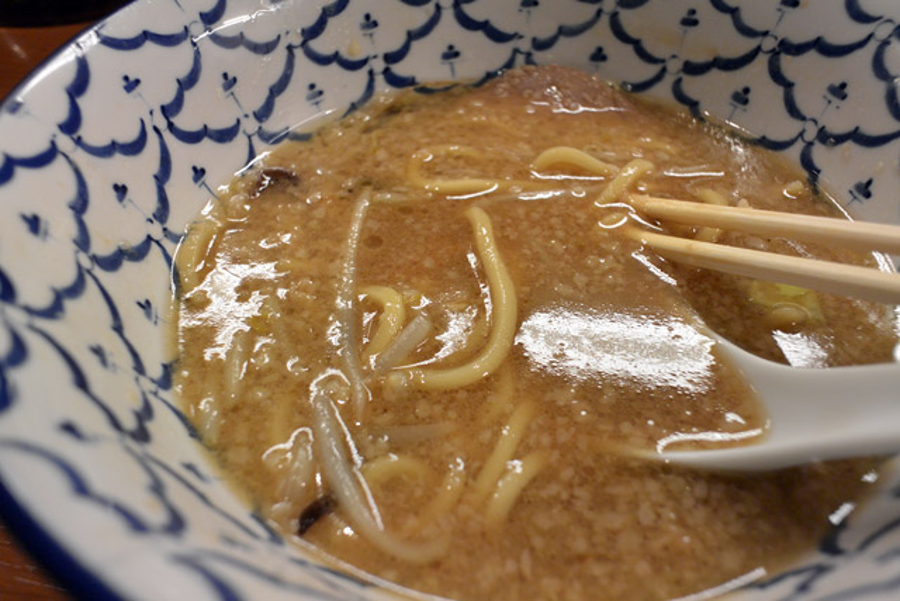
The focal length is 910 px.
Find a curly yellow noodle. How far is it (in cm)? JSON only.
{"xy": [498, 317], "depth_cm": 20.0}
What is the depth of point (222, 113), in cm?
22.9
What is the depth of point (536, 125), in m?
0.256
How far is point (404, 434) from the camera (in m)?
0.184
